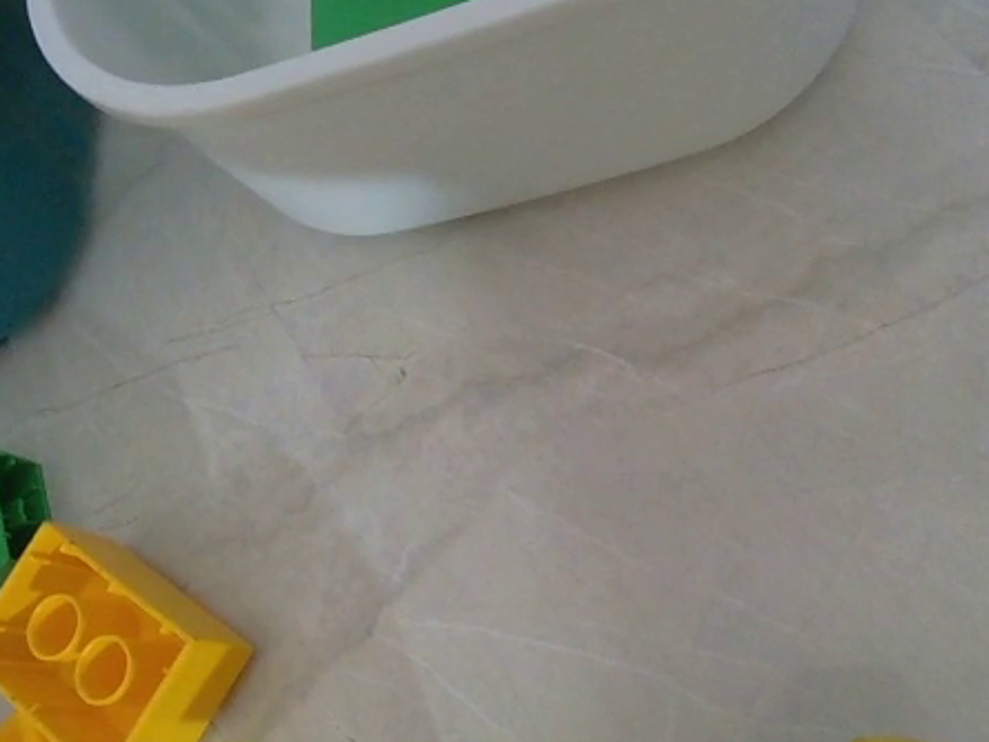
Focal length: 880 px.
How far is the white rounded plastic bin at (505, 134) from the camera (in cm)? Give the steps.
Real size: about 13.9 cm
Edges: (61, 78), (814, 78)
Apparent size = 814 - 61 = 753 px
Distance = focal length * real size / apparent size = 880 * 13.9 / 753 = 16.2 cm
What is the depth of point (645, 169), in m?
0.188
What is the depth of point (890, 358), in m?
0.161
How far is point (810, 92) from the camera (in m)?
0.182
